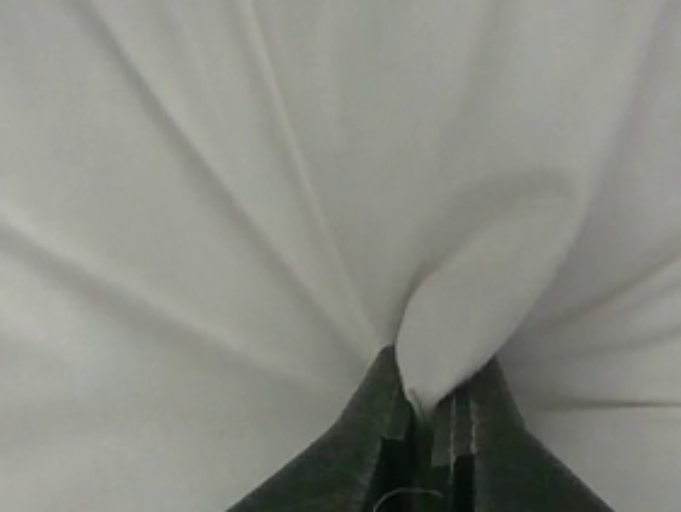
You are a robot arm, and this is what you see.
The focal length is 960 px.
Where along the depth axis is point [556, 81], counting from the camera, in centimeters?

13.5 cm

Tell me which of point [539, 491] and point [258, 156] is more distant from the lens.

point [258, 156]

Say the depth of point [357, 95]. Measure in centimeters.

14.3 cm

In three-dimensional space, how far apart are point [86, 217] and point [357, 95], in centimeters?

4.7 cm

